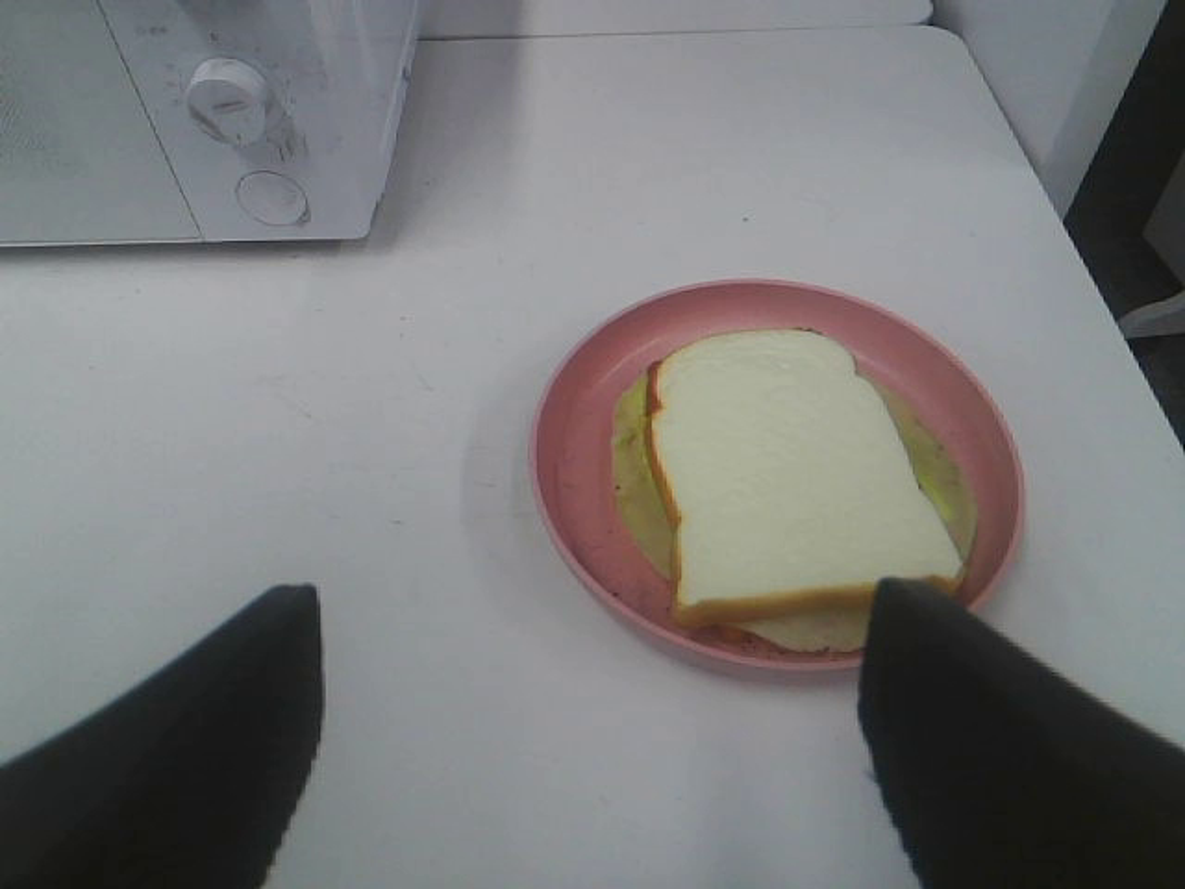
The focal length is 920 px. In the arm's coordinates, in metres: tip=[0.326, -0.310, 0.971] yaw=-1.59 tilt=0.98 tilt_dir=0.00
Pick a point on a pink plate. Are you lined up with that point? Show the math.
Pink plate: pixel (556, 462)
Going straight down, the gripper lands: below the picture
Error right in the picture ≈ -0.014 m
Error up in the picture ≈ 0.181 m
Picture right, in the arm's axes = (cos(yaw), sin(yaw)) = (cos(-1.59), sin(-1.59)) = (-0.019, -1.000)
Picture up, in the arm's axes = (-sin(yaw), cos(yaw)) = (1.000, -0.019)
Move = error right × picture right + error up × picture up = -0.014 × (-0.019, -1.000) + 0.181 × (1.000, -0.019) = (0.181, 0.011) m
Goal = tip + move = (0.326, -0.310) + (0.181, 0.011) = (0.507, -0.299) m
Length of the move = √(0.181² + 0.011²) = 0.181 m
Lined up (within 0.02 m)? 0.181 ≥ 0.02, so no
